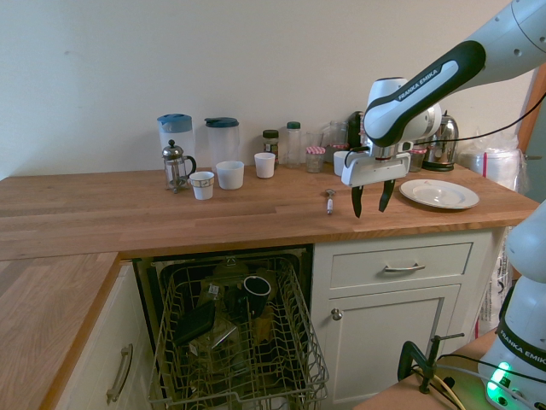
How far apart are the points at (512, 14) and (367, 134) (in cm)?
29.4
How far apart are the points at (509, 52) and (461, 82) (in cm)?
7.4
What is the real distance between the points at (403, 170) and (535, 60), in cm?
40.3
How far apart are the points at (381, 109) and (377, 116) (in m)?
0.015
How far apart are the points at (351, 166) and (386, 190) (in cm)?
16.2
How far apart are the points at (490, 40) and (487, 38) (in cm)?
0.5
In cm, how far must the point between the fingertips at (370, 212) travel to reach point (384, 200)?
5.0
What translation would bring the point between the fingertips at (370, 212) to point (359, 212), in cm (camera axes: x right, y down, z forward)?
-3.9, -0.1, -3.4
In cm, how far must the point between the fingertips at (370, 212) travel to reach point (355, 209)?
5.4
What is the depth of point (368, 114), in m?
0.707
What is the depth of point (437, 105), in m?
0.728
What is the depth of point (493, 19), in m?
0.546
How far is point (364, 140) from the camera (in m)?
0.842
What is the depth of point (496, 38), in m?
0.534
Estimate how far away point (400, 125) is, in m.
0.662
